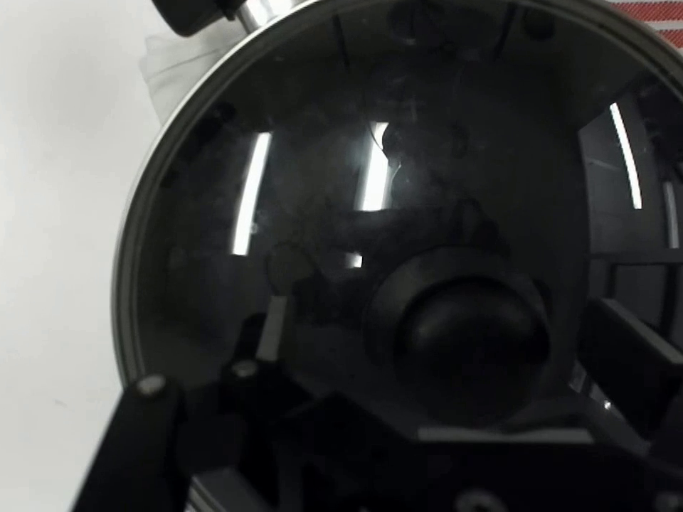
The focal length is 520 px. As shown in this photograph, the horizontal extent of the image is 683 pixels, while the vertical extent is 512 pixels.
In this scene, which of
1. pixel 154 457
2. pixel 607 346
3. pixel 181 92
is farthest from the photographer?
pixel 181 92

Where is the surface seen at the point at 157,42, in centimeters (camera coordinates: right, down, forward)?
(-10.3, -12.0, 29.2)

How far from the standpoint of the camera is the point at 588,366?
157mm

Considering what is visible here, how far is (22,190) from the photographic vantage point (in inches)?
12.01

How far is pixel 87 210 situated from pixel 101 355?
0.087 metres

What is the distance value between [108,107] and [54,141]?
38mm

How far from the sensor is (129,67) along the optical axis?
0.971ft

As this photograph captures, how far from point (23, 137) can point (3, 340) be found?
12.2 centimetres

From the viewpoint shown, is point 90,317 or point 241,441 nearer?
point 241,441

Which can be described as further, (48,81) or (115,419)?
(48,81)

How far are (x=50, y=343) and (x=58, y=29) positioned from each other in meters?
0.182

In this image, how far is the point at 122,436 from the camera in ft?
0.306

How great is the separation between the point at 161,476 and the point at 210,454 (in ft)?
0.069

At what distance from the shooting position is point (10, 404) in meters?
0.319

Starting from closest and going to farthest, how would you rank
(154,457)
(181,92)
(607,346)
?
(154,457), (607,346), (181,92)

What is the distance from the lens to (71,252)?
12.16 inches

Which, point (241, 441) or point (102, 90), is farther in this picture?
point (102, 90)

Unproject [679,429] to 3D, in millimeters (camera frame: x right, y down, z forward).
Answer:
(59, 30, 92)

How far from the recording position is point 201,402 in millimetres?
111

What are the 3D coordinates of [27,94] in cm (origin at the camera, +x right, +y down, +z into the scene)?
(-18.0, -9.3, 29.9)

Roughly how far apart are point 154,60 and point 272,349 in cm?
23.2

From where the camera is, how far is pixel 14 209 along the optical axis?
0.306 m

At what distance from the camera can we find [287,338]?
0.132m
